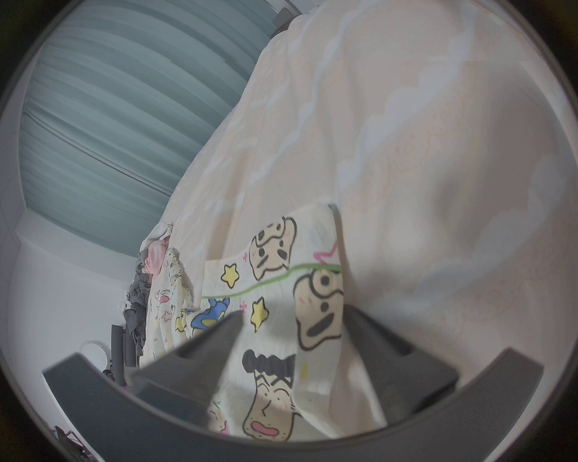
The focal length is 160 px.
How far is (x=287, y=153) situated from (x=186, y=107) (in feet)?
4.37

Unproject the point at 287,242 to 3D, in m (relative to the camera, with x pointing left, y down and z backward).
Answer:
(0.000, 0.007, -0.090)

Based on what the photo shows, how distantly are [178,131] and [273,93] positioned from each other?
1.31 m

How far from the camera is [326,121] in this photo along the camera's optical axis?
0.265 feet

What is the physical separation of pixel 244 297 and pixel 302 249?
0.07 m

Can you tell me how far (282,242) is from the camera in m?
0.09

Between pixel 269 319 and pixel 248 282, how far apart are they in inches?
1.43

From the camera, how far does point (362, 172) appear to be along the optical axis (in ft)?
0.22

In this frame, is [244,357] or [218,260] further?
[218,260]

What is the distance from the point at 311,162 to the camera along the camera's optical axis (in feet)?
0.29

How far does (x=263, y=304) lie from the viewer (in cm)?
9.5

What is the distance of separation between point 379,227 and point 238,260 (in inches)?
4.46

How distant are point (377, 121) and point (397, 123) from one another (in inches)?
0.40

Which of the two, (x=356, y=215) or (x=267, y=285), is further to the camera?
(x=267, y=285)

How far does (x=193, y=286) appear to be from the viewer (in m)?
0.20

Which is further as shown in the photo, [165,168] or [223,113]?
[165,168]

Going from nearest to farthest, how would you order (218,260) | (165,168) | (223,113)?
(218,260) → (223,113) → (165,168)

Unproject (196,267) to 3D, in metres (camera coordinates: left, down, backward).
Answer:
(0.138, 0.055, -0.209)

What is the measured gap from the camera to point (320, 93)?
3.21 inches

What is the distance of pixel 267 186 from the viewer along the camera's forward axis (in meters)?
0.12

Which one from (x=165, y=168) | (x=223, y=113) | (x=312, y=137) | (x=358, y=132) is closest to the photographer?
(x=358, y=132)

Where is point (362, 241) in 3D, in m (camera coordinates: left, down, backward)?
(-0.033, 0.005, -0.065)

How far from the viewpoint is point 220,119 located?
978mm
